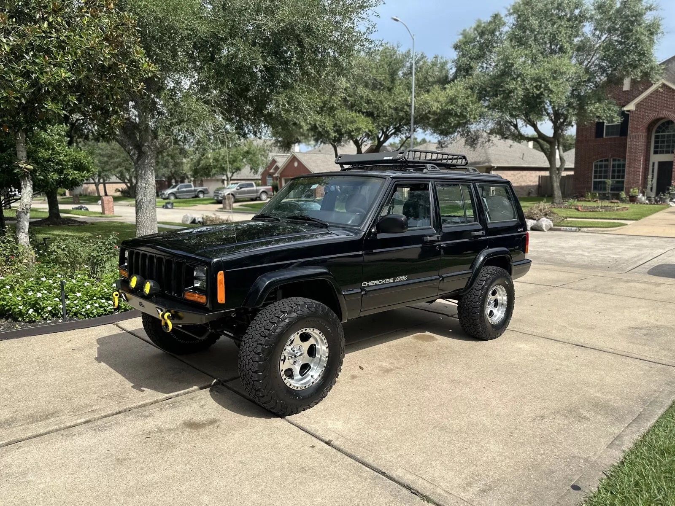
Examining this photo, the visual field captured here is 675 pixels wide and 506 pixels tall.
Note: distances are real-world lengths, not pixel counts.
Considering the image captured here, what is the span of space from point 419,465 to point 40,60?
6.08m

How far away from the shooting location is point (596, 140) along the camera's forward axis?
107 ft

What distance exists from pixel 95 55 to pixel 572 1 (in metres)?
25.9

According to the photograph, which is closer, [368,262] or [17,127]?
[368,262]

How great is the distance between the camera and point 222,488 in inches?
118

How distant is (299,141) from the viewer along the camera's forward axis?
3127 cm

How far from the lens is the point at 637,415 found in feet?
12.8

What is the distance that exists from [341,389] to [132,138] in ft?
30.7

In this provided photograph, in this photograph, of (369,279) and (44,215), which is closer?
(369,279)

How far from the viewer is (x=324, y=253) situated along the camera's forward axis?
420 cm

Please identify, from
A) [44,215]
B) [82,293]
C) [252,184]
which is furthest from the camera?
[252,184]

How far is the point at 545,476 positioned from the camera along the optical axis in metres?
3.13

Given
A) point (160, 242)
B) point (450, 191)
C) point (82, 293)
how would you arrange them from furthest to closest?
point (82, 293)
point (450, 191)
point (160, 242)

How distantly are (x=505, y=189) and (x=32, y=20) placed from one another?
6443mm

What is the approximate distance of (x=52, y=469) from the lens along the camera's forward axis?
10.5ft

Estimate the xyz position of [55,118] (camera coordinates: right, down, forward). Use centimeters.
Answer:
(-379, -181, 691)

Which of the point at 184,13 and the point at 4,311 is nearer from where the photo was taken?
the point at 4,311

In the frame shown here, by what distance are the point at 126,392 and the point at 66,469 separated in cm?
113

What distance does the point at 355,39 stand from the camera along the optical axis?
36.2 ft

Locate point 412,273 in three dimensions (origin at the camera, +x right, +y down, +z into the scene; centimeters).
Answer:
(72, 20, 496)

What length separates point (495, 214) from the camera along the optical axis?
19.5ft

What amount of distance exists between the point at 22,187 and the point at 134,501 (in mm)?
6264

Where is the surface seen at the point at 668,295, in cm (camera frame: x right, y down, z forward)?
(509, 66, 792)
